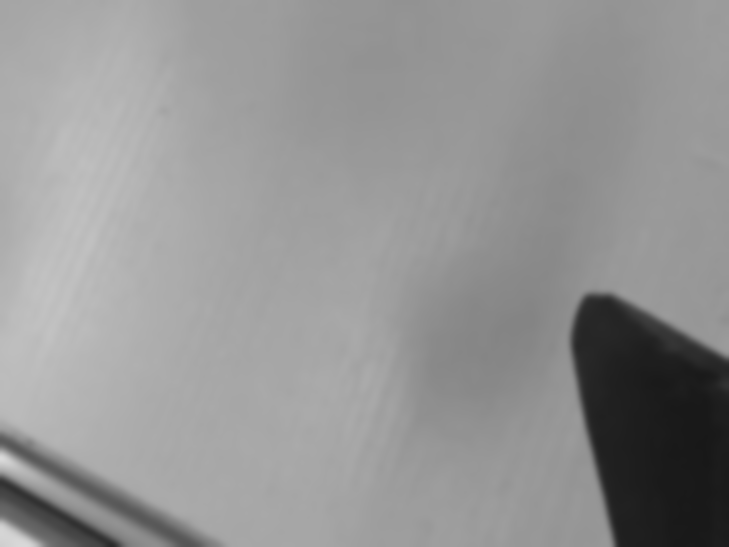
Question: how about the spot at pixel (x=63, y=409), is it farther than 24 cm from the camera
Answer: Yep

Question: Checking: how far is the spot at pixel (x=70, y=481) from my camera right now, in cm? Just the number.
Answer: 34.1

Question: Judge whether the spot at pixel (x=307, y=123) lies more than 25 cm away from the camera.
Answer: Yep

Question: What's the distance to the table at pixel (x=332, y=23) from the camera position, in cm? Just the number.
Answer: 31.8

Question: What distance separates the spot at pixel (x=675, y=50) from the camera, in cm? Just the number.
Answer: 29.5

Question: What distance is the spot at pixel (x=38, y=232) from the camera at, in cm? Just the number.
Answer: 34.4

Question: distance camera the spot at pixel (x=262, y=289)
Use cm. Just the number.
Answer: 32.5

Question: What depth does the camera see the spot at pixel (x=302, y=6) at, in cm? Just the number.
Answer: 32.1

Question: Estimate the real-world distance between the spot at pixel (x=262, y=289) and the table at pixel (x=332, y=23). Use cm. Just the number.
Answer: 9.1

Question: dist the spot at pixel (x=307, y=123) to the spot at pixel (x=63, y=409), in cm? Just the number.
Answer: 13.2

